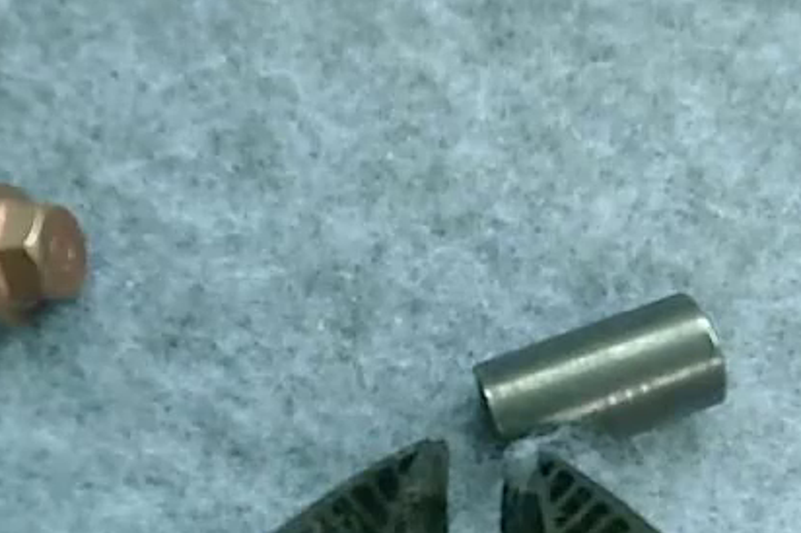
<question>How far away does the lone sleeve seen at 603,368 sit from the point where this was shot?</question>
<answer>126 mm</answer>
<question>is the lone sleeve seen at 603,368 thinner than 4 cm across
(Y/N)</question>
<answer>Y</answer>
